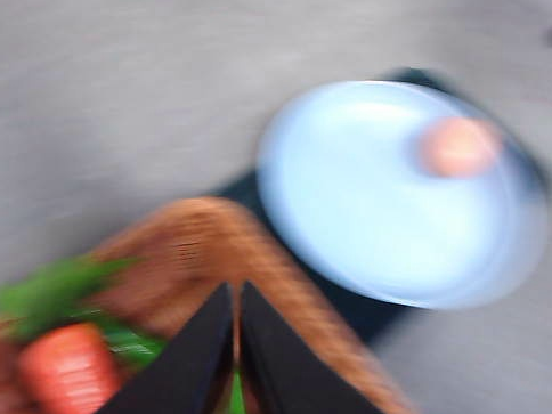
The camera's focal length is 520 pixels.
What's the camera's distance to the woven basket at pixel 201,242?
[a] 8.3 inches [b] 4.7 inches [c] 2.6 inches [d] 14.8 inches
d
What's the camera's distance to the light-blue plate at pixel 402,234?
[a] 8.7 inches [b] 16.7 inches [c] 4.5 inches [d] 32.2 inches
b
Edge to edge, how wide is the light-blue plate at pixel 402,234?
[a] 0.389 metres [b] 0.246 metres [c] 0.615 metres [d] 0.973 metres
b
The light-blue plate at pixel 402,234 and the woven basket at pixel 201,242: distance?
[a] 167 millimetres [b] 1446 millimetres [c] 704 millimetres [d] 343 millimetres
a
